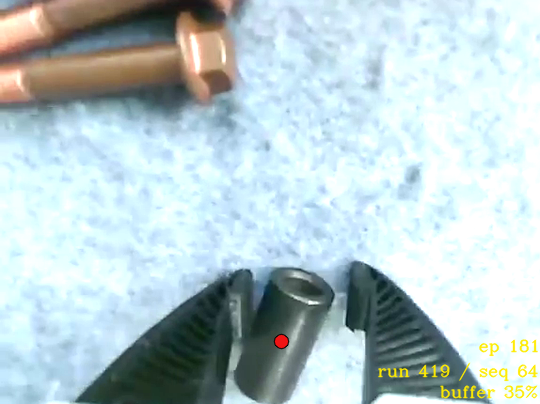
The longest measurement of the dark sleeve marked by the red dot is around 3.5 cm.
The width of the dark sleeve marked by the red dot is 1.7 cm.
